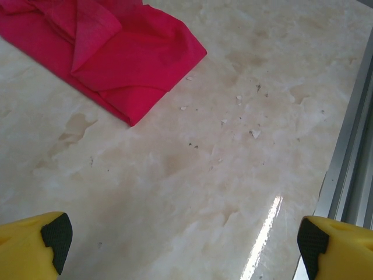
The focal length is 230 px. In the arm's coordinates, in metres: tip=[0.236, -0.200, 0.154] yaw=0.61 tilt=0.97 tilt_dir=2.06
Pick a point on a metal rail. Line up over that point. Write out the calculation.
Metal rail: at (349, 151)
Where the gripper would land: (158, 249)
Error right in the picture ≈ 0.251 m
Error up in the picture ≈ 0.123 m
Picture right, in the arm's axes = (cos(yaw), sin(yaw)) = (cos(0.61), sin(0.61)) = (0.820, 0.573)
Picture up, in the arm's axes = (-sin(yaw), cos(yaw)) = (-0.573, 0.820)
Move = error right × picture right + error up × picture up = 0.251 × (0.820, 0.573) + 0.123 × (-0.573, 0.820) = (0.135, 0.245) m
New position = tip + move = (0.236, -0.200) + (0.135, 0.245) = (0.371, 0.045) m
Length of the move = √(0.135² + 0.245²) = 0.280 m
Lined up to begin with (within 0.02 m)? 0.280 ≥ 0.02, so no
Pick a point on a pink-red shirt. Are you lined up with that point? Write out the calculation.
Pink-red shirt: at (135, 65)
Where the gripper would land: (158, 249)
Error right in the picture ≈ -0.045 m
Error up in the picture ≈ 0.212 m
Picture right, in the arm's axes = (cos(yaw), sin(yaw)) = (cos(0.61), sin(0.61)) = (0.820, 0.573)
Picture up, in the arm's axes = (-sin(yaw), cos(yaw)) = (-0.573, 0.820)
Move = error right × picture right + error up × picture up = -0.045 × (0.820, 0.573) + 0.212 × (-0.573, 0.820) = (-0.158, 0.148) m
New position = tip + move = (0.236, -0.200) + (-0.158, 0.148) = (0.078, -0.052) m
Length of the move = √((-0.158)² + 0.148²) = 0.216 m
Lined up (within 0.02 m)? 0.216 ≥ 0.02, so no
